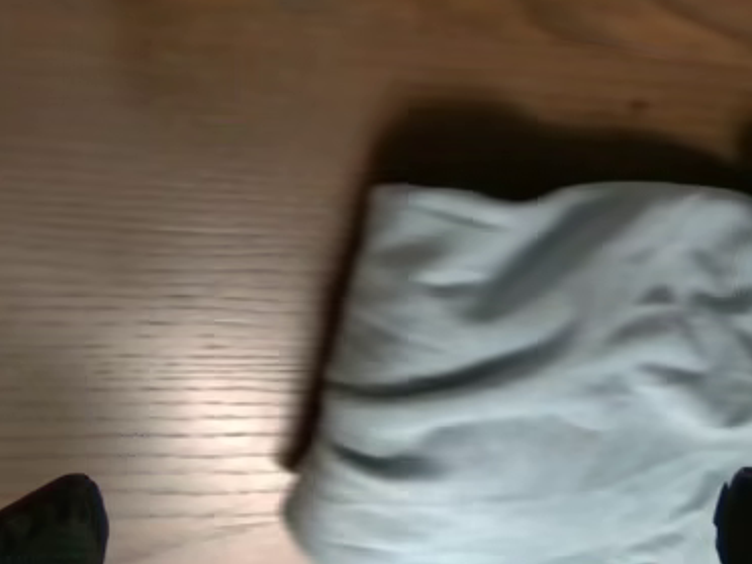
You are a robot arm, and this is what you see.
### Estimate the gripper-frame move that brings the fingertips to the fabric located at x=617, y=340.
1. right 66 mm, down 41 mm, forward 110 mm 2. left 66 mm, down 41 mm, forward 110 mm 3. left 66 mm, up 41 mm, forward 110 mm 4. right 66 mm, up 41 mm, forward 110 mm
1. right 66 mm, down 41 mm, forward 110 mm

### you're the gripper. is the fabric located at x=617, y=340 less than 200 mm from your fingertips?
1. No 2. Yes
2. Yes

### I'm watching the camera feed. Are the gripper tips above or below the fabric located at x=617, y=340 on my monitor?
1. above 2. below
2. below

